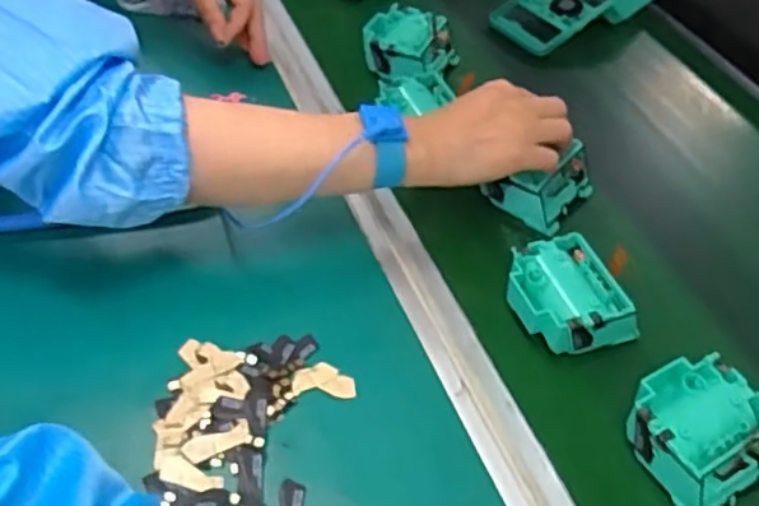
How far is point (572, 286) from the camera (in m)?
0.488
